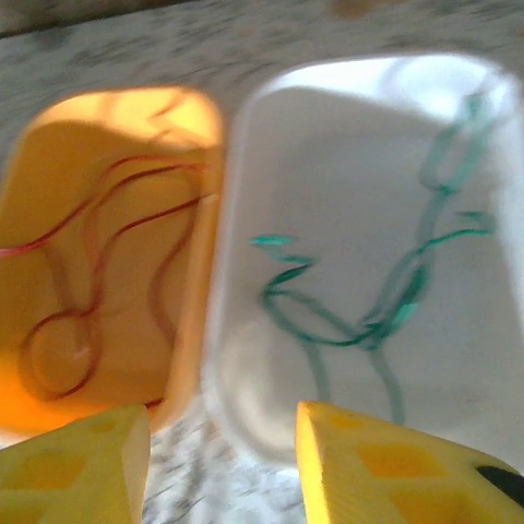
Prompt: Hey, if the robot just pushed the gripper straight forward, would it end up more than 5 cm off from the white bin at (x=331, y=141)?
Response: Yes

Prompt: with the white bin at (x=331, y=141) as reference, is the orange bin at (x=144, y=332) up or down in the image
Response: Down

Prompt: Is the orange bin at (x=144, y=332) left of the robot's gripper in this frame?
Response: Yes

